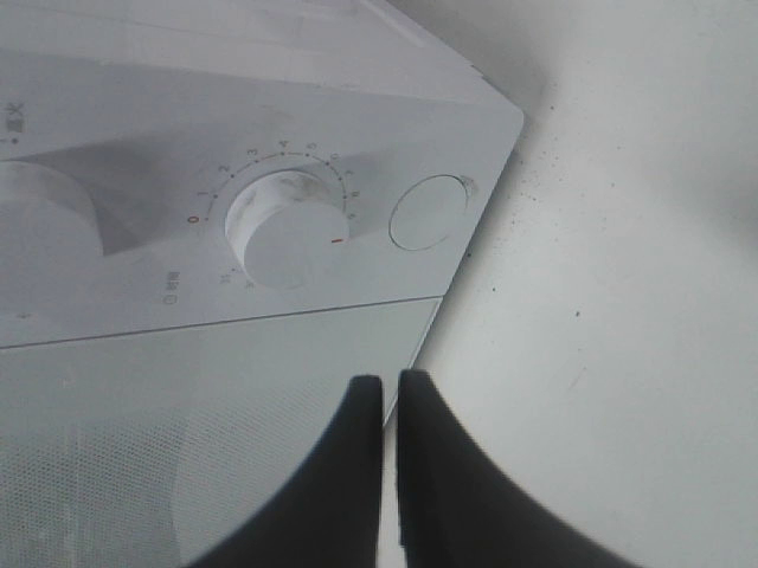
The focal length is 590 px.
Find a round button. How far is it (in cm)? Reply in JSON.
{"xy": [428, 213], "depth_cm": 22.5}
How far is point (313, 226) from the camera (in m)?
0.183
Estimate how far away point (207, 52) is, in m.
0.161
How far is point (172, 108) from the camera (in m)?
0.156
